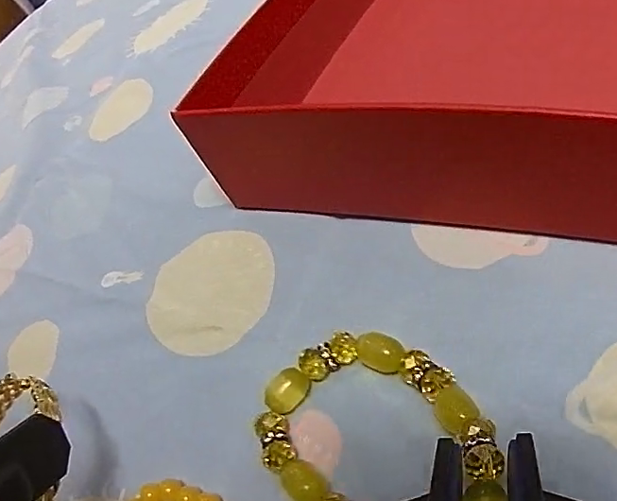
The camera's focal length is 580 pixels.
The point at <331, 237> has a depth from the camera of 20 cm.
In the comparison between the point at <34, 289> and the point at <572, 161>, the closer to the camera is the point at <572, 161>.
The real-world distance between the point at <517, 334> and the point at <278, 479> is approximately 8 cm.
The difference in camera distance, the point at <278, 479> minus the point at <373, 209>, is -4 cm.
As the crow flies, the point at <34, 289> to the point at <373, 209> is 17 cm.
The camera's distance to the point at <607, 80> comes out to 19 cm.
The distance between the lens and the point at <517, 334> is 15 cm.
